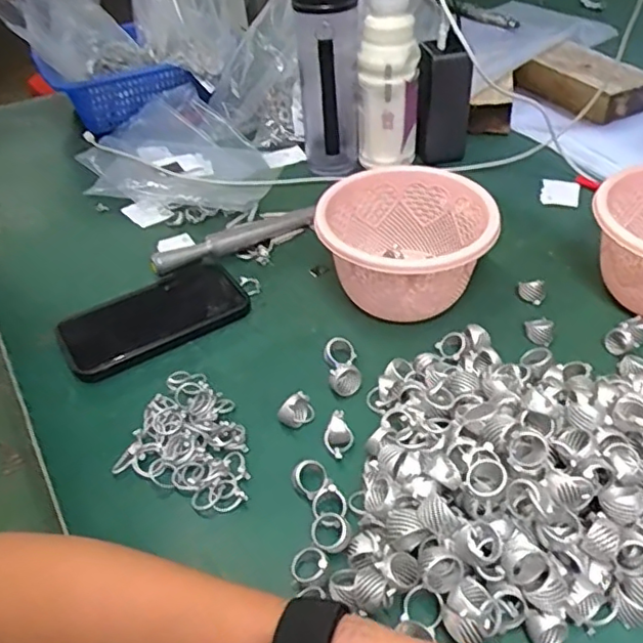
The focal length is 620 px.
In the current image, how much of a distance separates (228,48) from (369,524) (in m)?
0.656

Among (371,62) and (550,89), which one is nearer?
(371,62)

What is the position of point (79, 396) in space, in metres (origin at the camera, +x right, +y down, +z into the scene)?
(-0.193, 0.060, 0.495)

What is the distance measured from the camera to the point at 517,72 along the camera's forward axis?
2.736 ft

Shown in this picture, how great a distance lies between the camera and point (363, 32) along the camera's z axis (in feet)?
2.166

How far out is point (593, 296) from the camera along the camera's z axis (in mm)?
567

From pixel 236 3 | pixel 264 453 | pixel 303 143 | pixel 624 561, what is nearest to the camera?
pixel 624 561

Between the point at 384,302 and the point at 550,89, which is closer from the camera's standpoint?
the point at 384,302

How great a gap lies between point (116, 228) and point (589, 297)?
1.698 ft

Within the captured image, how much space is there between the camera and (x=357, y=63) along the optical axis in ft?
2.226

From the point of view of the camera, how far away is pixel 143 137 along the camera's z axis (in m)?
0.820

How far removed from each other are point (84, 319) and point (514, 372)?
0.364 m

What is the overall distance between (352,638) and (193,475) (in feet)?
0.715

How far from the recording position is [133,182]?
2.381ft

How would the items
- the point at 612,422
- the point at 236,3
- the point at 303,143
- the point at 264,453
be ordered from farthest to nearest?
1. the point at 236,3
2. the point at 303,143
3. the point at 264,453
4. the point at 612,422

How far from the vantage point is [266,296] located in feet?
1.913

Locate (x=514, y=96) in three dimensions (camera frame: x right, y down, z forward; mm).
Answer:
(241, -280, 778)

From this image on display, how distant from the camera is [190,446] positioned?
1.460 ft

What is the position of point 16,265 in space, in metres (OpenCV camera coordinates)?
(-0.373, -0.068, 0.763)

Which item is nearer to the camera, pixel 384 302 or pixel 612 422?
pixel 612 422

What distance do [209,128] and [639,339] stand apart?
1.932 ft

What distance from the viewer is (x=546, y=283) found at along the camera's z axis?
22.63 inches

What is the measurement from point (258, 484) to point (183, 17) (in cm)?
65.1
